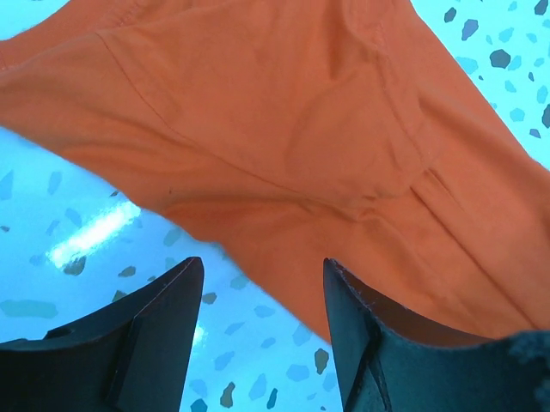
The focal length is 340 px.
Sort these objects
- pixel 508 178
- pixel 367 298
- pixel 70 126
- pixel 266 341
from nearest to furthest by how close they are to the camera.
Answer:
pixel 367 298 → pixel 70 126 → pixel 266 341 → pixel 508 178

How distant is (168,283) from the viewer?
0.107 metres

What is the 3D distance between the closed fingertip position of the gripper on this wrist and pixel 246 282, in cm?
9.6

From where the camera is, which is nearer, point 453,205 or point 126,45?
point 126,45

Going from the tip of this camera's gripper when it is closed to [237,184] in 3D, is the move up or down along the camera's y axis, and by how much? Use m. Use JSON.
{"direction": "up", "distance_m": 0.040}

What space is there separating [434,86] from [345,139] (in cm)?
8.6

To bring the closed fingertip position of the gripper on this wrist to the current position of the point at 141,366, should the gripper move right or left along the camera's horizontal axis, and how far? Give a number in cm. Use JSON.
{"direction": "left", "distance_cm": 2.5}

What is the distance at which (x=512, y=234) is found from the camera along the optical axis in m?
0.279

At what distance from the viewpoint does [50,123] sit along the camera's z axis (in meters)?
0.197

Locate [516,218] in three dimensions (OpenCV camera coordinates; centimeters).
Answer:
(19.9, 0.8, 28.1)

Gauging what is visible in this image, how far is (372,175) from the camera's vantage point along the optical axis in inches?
9.48

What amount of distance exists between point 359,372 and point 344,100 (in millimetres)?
196

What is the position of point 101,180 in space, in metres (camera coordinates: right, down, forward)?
(-0.113, -0.018, 0.211)

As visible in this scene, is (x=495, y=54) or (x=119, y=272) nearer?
(x=119, y=272)

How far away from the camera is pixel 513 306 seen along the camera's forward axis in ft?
0.923

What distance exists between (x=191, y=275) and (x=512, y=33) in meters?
0.322

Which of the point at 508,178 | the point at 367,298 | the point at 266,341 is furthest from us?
the point at 508,178

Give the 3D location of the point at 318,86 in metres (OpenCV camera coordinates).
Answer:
(0.027, -0.087, 0.236)

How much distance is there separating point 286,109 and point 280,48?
40mm

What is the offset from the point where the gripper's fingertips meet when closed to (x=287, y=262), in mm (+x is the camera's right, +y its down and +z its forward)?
(13, 14, 91)

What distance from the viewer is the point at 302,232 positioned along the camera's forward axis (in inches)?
9.49

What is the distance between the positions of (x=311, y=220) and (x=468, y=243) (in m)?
0.134

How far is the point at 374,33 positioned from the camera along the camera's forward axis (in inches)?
9.42

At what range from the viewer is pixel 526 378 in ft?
0.112

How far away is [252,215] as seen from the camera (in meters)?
0.231

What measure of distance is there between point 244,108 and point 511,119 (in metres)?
0.229

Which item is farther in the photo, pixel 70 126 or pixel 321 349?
pixel 321 349
